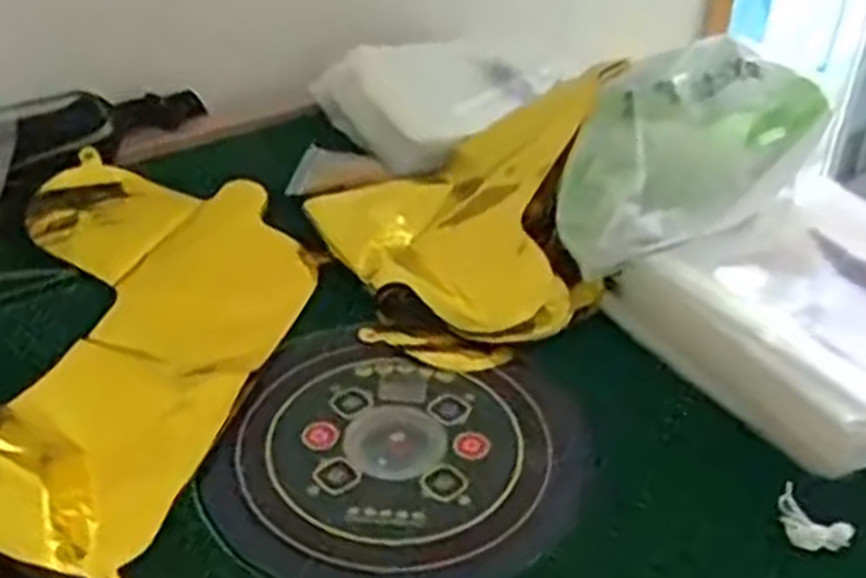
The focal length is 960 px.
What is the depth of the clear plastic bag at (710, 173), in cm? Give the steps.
Endpoints: (555, 210), (829, 100)
True size ~ 22.8 cm
Size in pixels = sqrt((829 - 555)**2 + (210 - 100)**2) = 295 px
Distance from the camera = focal length * true size / size in pixels = 960 * 22.8 / 295 = 74.2 cm
